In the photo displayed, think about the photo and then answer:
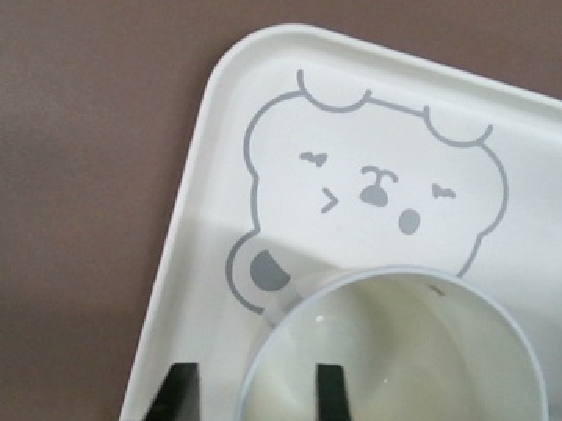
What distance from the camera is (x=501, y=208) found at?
0.754ft

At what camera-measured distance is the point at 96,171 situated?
0.217m

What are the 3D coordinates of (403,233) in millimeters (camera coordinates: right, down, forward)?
(45, 9, 225)

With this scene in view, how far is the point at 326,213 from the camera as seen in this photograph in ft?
0.729

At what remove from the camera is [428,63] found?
0.220 m

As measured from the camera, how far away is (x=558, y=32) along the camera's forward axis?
23.5cm

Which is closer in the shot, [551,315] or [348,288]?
[348,288]

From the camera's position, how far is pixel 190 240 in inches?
8.53

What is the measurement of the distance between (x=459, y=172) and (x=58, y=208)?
0.147m

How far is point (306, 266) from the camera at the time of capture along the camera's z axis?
0.222 metres

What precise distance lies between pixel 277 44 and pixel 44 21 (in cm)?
8.4

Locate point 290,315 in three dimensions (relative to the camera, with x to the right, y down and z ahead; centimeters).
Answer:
(0.3, 2.8, 16.3)

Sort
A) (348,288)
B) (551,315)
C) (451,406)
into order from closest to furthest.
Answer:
1. (451,406)
2. (348,288)
3. (551,315)

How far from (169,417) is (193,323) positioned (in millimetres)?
83

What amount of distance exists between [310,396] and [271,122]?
0.097 m

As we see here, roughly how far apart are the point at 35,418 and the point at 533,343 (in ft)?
0.609

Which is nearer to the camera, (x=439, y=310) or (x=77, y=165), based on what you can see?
(x=439, y=310)

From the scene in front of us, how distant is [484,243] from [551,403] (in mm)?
68

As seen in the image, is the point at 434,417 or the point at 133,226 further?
the point at 133,226

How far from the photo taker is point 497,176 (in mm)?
229

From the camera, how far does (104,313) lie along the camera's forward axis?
21.8 centimetres

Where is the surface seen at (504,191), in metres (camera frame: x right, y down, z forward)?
(0.086, -0.007, 0.230)

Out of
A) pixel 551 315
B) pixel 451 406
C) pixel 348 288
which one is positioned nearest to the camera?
pixel 451 406
